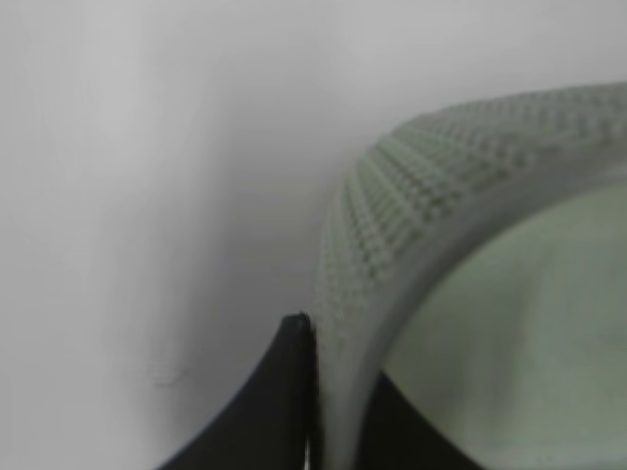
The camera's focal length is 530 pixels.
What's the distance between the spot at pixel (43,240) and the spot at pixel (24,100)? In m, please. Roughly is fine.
Close to 0.06m.

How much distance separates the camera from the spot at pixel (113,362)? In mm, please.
254mm.

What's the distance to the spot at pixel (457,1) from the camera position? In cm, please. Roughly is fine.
Depth: 23cm.

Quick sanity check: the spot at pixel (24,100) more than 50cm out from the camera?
no

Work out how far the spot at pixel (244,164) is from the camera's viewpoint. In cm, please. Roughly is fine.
About 24cm from the camera.

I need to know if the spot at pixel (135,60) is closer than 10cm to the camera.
no

